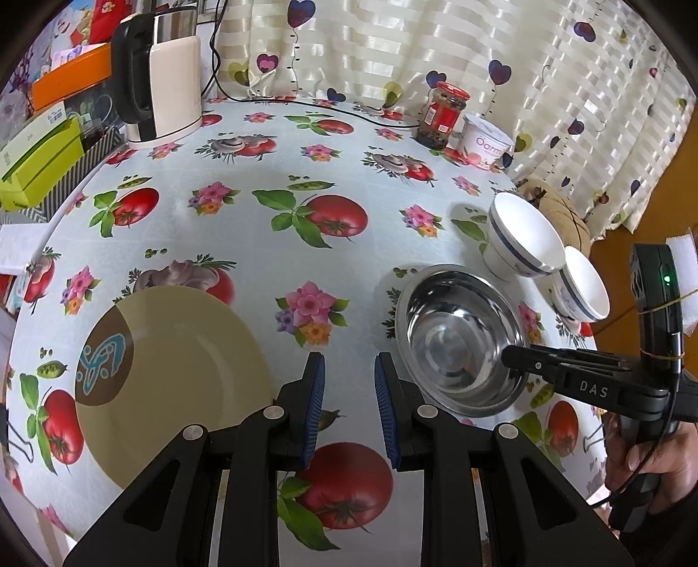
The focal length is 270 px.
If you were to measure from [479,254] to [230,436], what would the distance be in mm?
317

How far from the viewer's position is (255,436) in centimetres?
6.5

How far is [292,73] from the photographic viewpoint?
0.403 metres

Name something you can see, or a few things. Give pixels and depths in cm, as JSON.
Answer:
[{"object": "table", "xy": [271, 262], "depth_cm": 22.9}]

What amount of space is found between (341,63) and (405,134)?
0.659 feet

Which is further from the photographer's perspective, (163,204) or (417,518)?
(163,204)

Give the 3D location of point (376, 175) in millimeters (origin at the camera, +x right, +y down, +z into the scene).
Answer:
(41, -160, 340)

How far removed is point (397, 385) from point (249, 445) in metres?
0.055

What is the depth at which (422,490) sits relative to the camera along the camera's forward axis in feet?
0.499

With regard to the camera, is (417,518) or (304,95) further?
(304,95)

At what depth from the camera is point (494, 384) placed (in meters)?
0.188

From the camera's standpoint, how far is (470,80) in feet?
1.355

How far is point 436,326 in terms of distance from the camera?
221 millimetres

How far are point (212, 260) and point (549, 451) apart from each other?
380 mm

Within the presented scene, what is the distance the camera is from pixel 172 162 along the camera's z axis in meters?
0.281

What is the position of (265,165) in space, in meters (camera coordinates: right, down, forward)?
(-0.105, -0.164, 0.306)

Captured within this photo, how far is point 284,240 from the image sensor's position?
0.246m

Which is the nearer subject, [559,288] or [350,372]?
[350,372]
